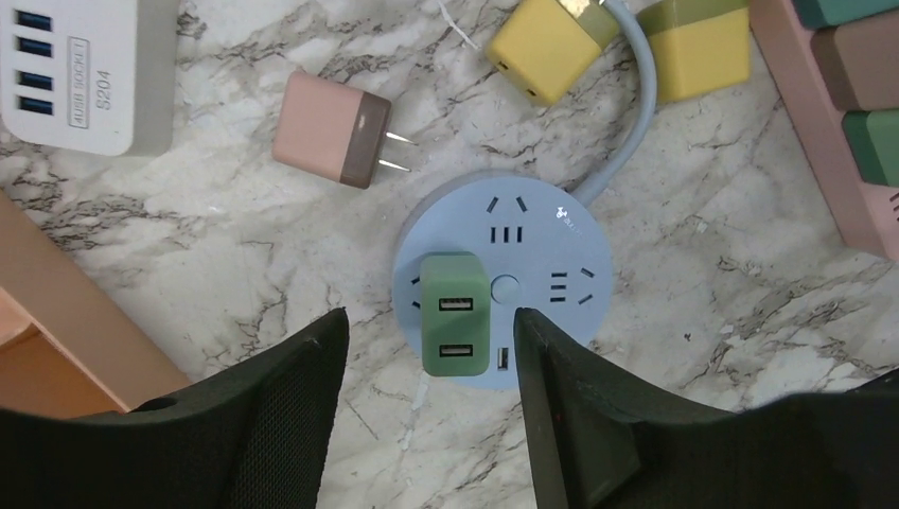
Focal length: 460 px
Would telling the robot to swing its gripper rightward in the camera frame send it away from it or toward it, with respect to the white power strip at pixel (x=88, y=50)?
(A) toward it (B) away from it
(B)
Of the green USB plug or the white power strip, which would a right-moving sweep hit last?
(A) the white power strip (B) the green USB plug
(B)
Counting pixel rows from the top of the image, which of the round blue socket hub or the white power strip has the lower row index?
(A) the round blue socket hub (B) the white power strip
(B)
